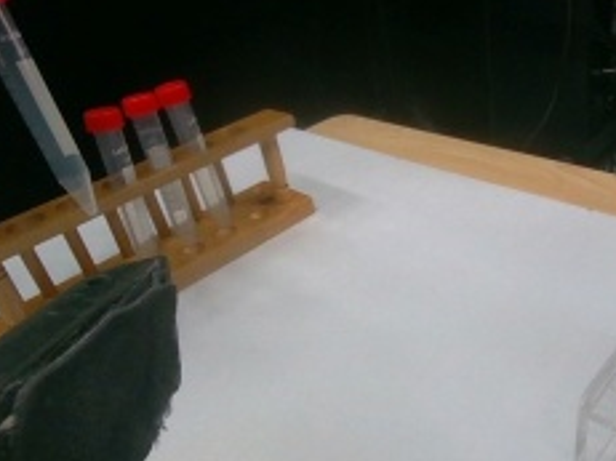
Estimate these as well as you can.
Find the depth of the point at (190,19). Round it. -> 51 in
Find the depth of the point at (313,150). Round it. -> 24 in
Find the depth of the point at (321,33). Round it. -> 62 in
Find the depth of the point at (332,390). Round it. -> 12 in
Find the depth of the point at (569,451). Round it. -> 10 in
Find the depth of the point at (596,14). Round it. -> 66 in
